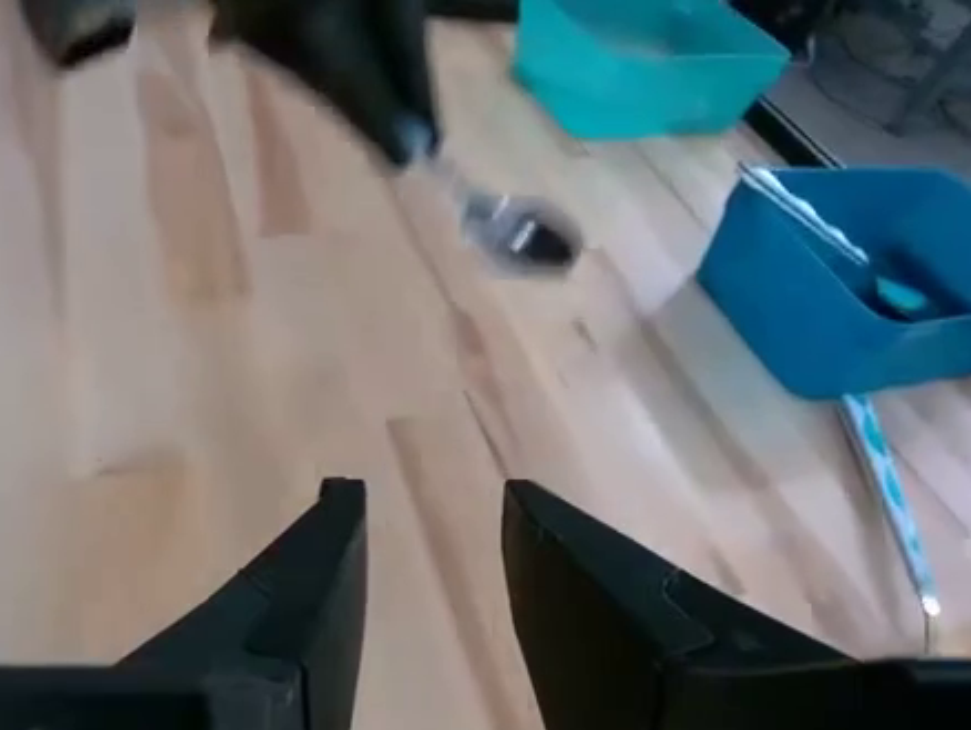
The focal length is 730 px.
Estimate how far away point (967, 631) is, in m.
0.313
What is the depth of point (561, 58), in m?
0.519
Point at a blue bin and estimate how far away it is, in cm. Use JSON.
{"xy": [639, 67], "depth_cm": 49.4}
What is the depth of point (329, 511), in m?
0.092
